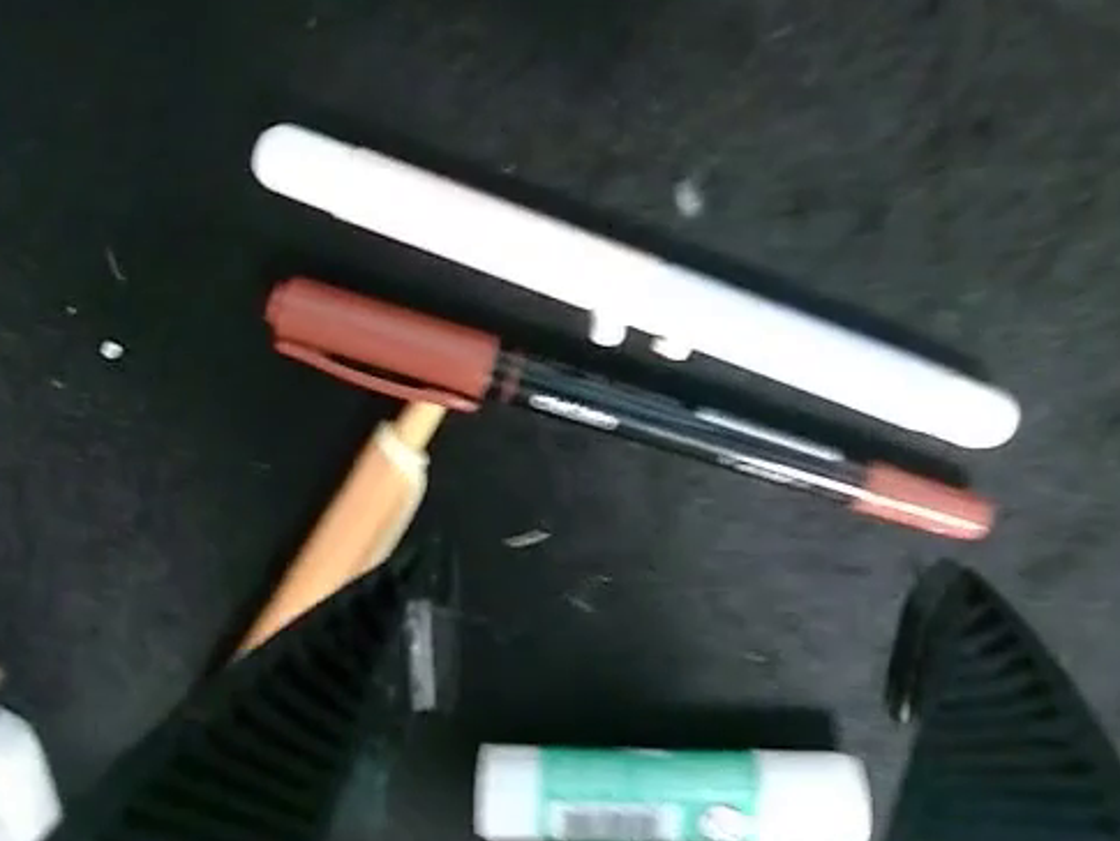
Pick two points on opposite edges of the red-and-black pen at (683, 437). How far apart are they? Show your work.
Actual size ~ 14.8 cm
Edge pixels: (267, 312), (988, 530)
Size in pixels = sqrt((988 - 267)**2 + (530 - 312)**2) = 753 px
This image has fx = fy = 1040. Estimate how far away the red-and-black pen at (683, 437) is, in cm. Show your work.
Depth = focal length * actual size / size in pixels = 1040 * 14.8 / 753 = 20.4 cm
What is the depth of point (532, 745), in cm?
23.8
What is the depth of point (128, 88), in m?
0.183
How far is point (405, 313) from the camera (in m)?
0.194
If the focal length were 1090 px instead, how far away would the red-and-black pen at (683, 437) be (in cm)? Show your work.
Depth = focal length * actual size / size in pixels = 1090 * 14.8 / 753 = 21.4 cm
